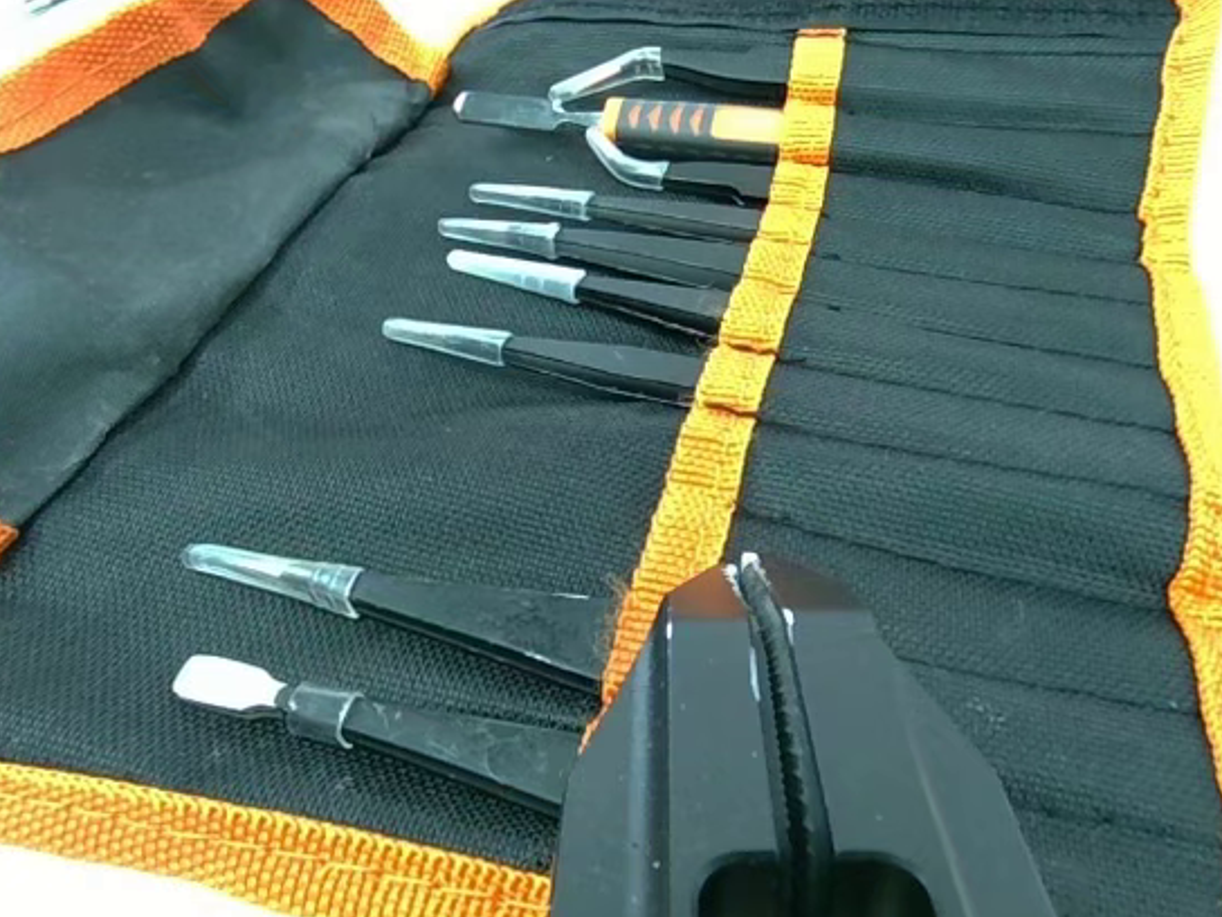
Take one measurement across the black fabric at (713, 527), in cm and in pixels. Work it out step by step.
Actual size ≈ 15.4 cm
Endpoints: (28, 527), (1182, 527)
Apparent size = 1182 - 28 = 1154 px
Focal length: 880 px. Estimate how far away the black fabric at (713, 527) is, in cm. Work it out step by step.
Distance = focal length · actual size / apparent size = 880 · 15.4 / 1154 = 11.7 cm
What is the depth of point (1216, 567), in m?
0.109
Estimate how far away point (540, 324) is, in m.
0.147
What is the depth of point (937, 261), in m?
0.151
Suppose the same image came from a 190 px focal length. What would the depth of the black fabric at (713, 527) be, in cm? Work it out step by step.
Distance = focal length · actual size / apparent size = 190 · 15.4 / 1154 = 2.5 cm
